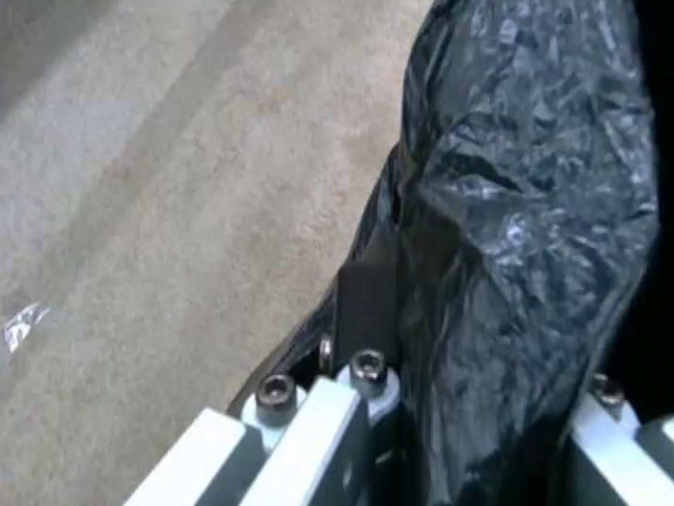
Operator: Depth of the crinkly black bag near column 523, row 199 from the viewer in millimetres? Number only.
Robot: 87
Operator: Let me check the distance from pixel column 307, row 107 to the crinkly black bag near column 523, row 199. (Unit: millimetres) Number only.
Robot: 478
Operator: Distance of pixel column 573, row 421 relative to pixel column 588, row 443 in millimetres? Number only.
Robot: 4
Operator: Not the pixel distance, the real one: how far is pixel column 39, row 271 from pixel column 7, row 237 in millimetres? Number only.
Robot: 46
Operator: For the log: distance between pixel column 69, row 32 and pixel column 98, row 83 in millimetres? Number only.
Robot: 82
